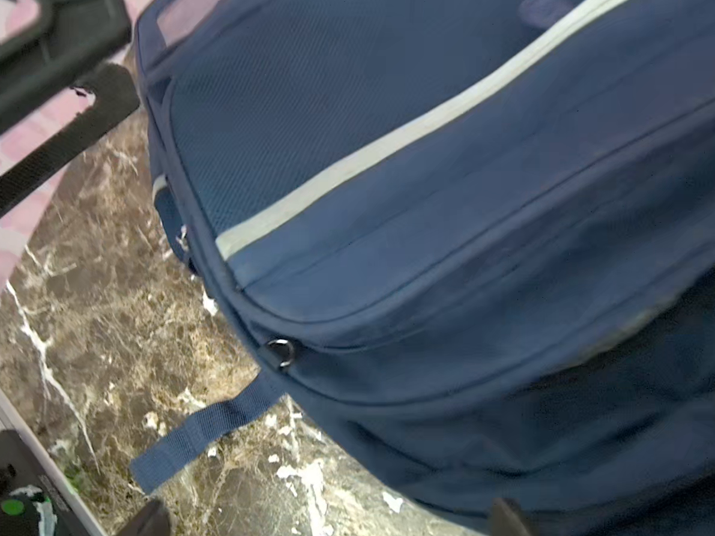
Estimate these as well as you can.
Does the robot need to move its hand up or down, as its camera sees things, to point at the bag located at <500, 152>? Up
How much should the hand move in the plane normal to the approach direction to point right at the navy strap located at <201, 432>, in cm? 8.3 cm left and 13.9 cm down
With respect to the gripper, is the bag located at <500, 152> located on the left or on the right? Right
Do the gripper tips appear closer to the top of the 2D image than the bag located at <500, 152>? No
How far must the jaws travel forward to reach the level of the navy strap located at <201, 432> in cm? Approximately 14.2 cm
